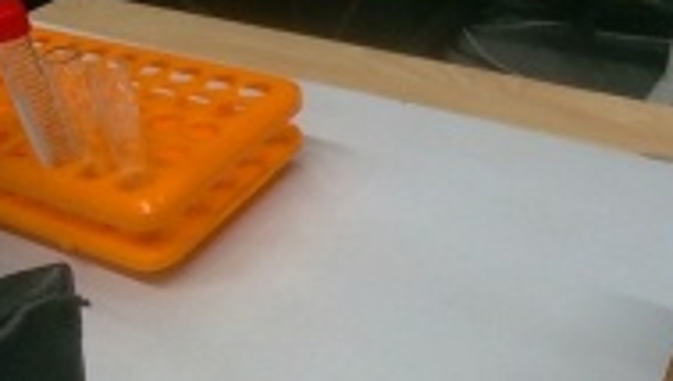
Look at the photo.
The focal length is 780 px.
Say how far the spot at pixel (69, 233) is from the spot at pixel (126, 30).
a: 20.9 cm b: 8.2 cm c: 13.1 cm d: 33.3 cm
d: 33.3 cm
Say how far the spot at pixel (190, 218) is from the spot at pixel (432, 26).
a: 1135.1 cm b: 591.9 cm c: 308.7 cm d: 161.0 cm
d: 161.0 cm
Say how far the spot at pixel (521, 8) is from the spot at pixel (632, 80).
a: 75.4 cm b: 48.1 cm c: 118.1 cm
b: 48.1 cm
depth of the spot at pixel (126, 30)
a: 65.0 cm b: 107.1 cm
a: 65.0 cm
Depth check: which is nearer the camera, the spot at pixel (432, 26) or the spot at pixel (69, 233)?
a: the spot at pixel (432, 26) b: the spot at pixel (69, 233)
b: the spot at pixel (69, 233)
Camera distance of the spot at pixel (521, 8)?
a: 562.1 cm b: 216.4 cm c: 348.7 cm d: 134.2 cm
b: 216.4 cm
Judging by depth only, is the spot at pixel (632, 80) nearer to the viewer than the spot at pixel (190, 218)?
a: No b: Yes
a: No
